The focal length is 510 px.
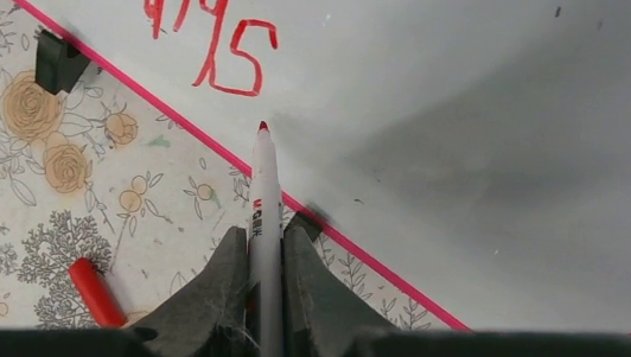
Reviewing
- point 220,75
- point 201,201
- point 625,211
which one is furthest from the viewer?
point 201,201

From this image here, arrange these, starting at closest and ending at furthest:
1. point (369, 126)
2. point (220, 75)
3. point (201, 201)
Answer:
point (369, 126), point (220, 75), point (201, 201)

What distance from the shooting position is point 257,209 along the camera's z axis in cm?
15.0

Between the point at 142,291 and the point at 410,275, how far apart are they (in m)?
0.141

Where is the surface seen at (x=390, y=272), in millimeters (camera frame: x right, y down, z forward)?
(30, 38, 214)

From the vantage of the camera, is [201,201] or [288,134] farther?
[201,201]

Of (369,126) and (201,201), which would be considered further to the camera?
(201,201)

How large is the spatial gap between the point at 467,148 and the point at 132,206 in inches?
7.06

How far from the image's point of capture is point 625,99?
124 millimetres

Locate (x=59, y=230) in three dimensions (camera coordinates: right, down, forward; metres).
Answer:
(-0.140, 0.029, 0.270)

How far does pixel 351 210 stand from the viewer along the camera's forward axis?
203 mm

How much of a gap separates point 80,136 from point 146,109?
1.64 inches

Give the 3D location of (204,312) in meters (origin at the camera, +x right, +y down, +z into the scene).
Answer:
(-0.018, 0.022, 0.084)

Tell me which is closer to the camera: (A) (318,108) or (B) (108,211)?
(A) (318,108)

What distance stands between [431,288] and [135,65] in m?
0.156

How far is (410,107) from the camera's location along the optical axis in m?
0.157

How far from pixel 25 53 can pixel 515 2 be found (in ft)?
0.843

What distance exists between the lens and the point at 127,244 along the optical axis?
0.264 m

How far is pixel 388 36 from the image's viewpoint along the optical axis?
0.478ft

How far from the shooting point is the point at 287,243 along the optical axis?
0.419 feet

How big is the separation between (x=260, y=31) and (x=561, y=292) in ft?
0.425

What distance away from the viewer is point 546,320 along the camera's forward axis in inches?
7.20

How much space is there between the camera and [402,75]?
0.152m
